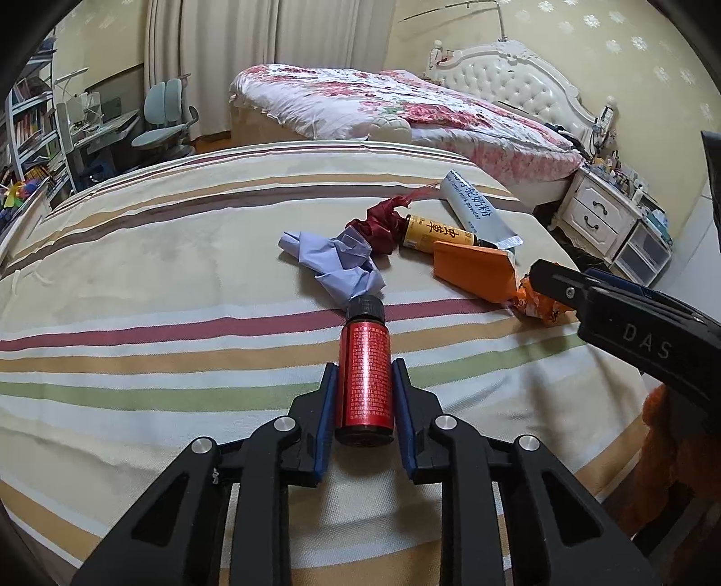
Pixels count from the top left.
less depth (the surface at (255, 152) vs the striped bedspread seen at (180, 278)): the striped bedspread seen at (180, 278)
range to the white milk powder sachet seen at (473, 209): 0.212 m
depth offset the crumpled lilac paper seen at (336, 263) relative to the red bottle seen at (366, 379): 0.050 m
